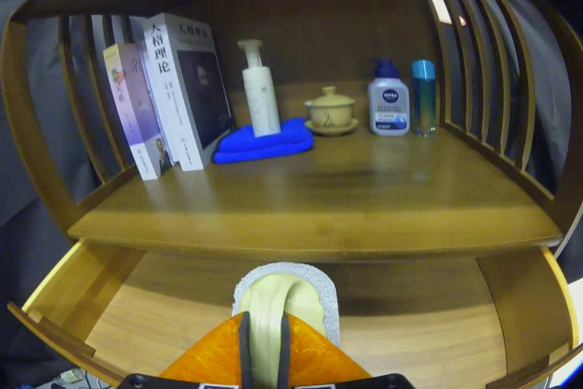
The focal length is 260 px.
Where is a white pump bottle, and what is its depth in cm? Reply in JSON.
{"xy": [258, 82], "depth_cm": 32.8}
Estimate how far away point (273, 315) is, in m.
0.131
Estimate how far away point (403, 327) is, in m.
0.205
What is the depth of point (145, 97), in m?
0.297
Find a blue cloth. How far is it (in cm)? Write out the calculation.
Position in the image: (241, 148)
Edges: (218, 148), (311, 133)
Size in pixels = √((311 − 218)² + (148 − 133)²) = 94 px
Actual size ≈ 12.7 cm
Distance from the camera = focal length × actual size / size in pixels = 260 × 12.7 / 94 = 35.1 cm
